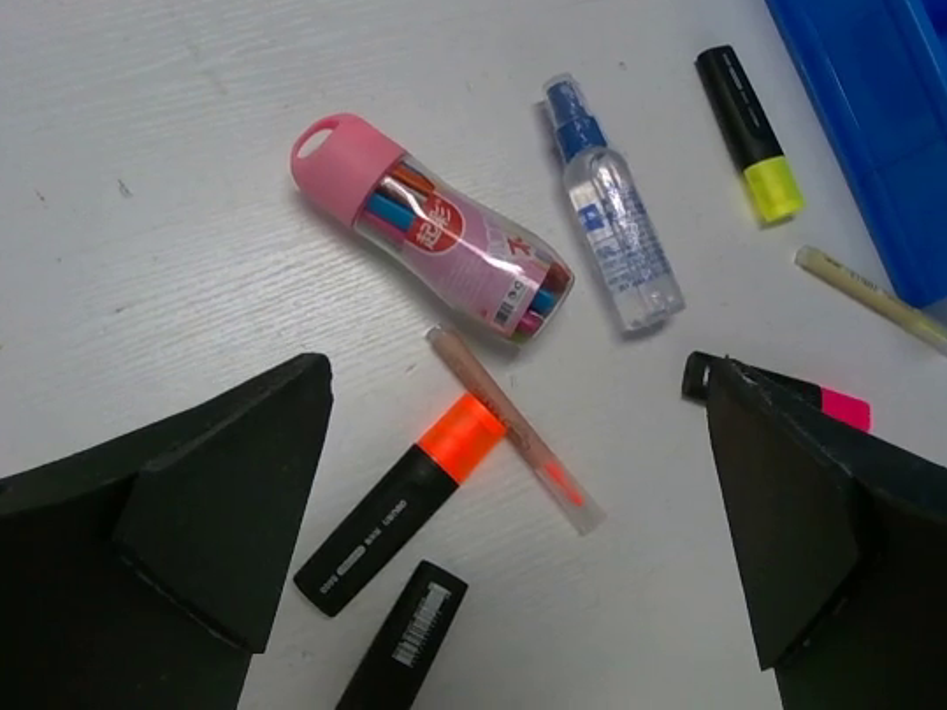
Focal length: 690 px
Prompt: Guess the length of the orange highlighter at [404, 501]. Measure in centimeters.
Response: 10.5cm.

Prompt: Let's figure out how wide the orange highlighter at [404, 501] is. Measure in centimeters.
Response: 2.6cm.

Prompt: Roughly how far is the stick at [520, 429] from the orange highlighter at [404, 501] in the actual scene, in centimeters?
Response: 6.1cm.

